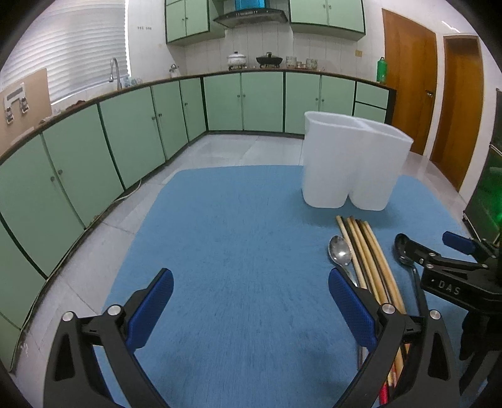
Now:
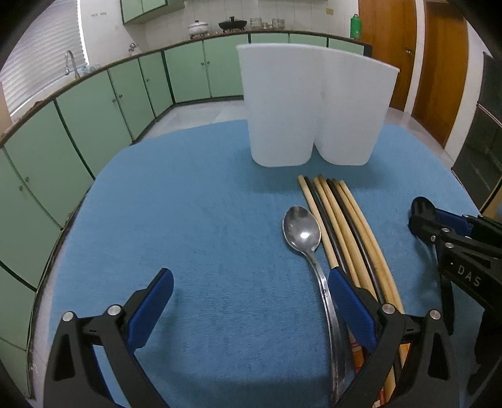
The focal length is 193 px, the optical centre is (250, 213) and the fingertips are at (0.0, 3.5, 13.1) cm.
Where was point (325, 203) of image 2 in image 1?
[354, 236]
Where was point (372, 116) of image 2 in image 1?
[389, 176]
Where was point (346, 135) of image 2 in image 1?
[371, 188]
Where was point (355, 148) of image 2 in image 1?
[376, 198]
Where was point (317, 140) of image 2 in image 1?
[350, 191]
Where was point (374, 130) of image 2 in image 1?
[390, 186]
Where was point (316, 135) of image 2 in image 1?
[351, 188]
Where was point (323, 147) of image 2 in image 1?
[354, 196]
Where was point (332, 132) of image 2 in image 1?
[361, 186]
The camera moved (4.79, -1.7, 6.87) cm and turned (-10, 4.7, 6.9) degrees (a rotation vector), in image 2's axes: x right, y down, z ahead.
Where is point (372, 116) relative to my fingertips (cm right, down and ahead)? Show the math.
Match in image 1: (389, 176)
Lens distortion: too large to triangulate
Depth ≈ 14.2 cm
Right of the camera ≈ 11.8 cm
Down from the camera ≈ -9.4 cm
From the fingertips = (right, down, depth) − fingertips = (11.8, -9.4, 14.2) − (0.0, 3.5, 13.1) = (11.8, -12.9, 1.1) cm
Between the fingers? no
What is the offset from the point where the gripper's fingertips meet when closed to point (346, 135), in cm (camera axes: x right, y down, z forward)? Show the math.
Match in image 1: (371, 188)
Lens distortion: too large to triangulate
Depth ≈ 16.5 cm
Right of the camera ≈ 9.6 cm
Down from the camera ≈ -7.9 cm
From the fingertips = (right, down, depth) − fingertips = (9.6, -7.9, 16.5) − (0.0, 3.5, 13.1) = (9.6, -11.4, 3.4) cm
Between the fingers? no
